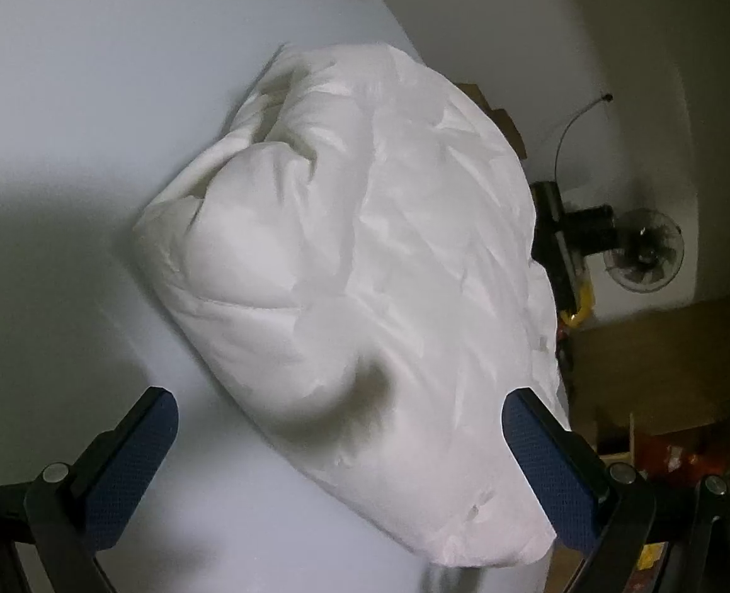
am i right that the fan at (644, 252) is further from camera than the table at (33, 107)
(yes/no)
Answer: yes
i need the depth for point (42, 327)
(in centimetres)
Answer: about 9.5 centimetres
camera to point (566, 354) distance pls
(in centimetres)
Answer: about 204.6 centimetres
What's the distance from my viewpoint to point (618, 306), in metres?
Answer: about 2.190 metres
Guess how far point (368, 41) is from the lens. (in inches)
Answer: about 13.0 inches
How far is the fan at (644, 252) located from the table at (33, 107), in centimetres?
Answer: about 204.0 centimetres
